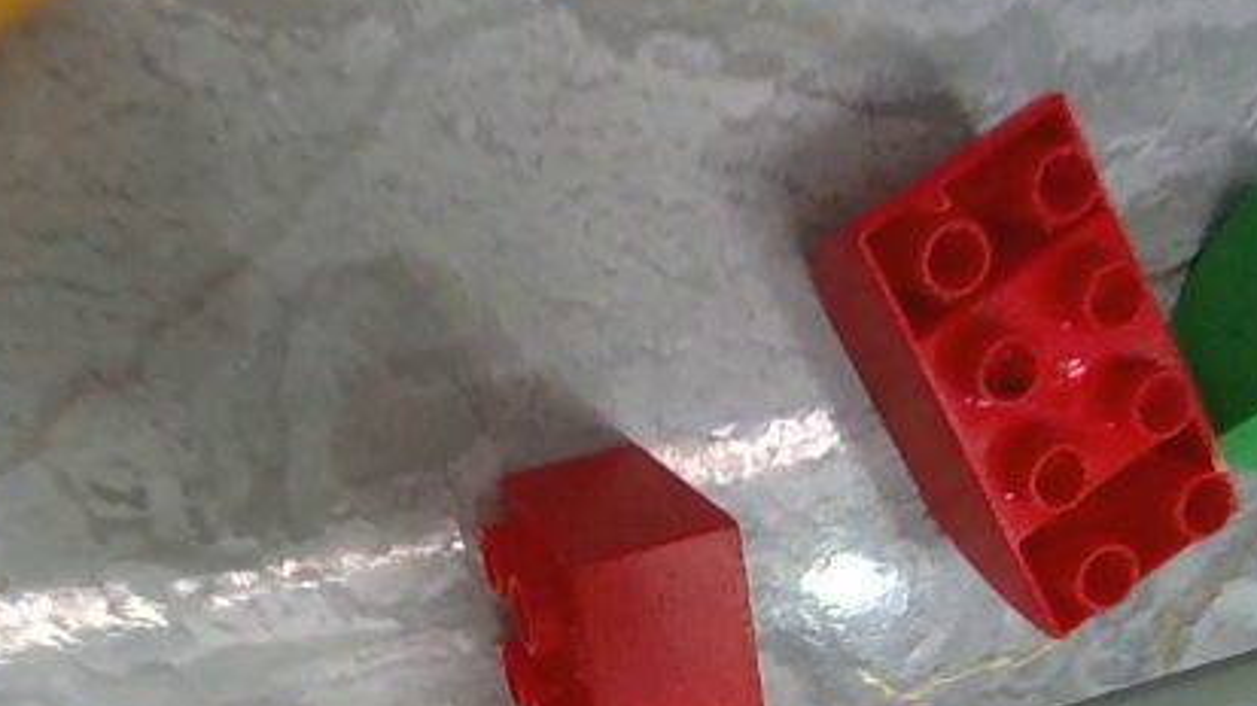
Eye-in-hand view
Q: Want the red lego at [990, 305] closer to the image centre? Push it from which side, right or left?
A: right
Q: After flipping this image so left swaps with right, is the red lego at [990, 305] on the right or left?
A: left
